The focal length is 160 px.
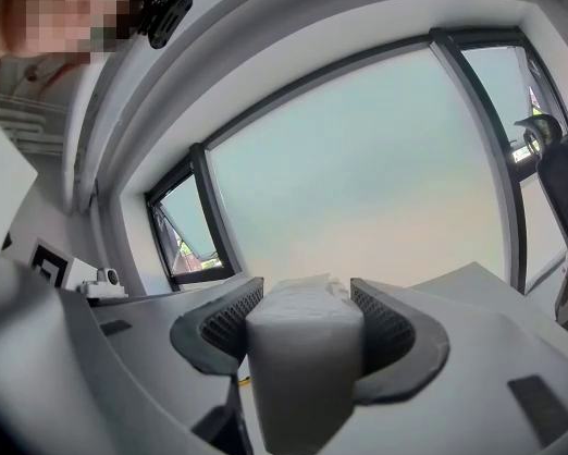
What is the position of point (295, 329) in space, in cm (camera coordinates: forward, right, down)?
(7.2, 0.4, 4.8)

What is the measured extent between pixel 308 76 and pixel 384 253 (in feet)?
3.365

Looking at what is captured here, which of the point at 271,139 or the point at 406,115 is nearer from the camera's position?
the point at 406,115

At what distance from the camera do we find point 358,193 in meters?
0.750

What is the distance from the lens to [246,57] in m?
0.470

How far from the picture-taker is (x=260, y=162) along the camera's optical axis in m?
0.941

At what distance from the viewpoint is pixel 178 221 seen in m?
1.534

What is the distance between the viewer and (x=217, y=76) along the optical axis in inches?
21.41

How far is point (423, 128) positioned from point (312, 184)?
0.651 meters

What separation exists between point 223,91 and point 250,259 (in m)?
0.989

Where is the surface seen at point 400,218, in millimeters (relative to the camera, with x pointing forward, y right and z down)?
(687, 572, -32)

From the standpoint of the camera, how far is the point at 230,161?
103.3 centimetres

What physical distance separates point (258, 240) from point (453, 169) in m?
1.169

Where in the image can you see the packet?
(305,369)

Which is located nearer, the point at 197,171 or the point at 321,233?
the point at 321,233

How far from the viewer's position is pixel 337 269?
880mm

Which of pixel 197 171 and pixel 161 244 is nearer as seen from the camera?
pixel 197 171

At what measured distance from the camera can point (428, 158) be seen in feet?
1.852
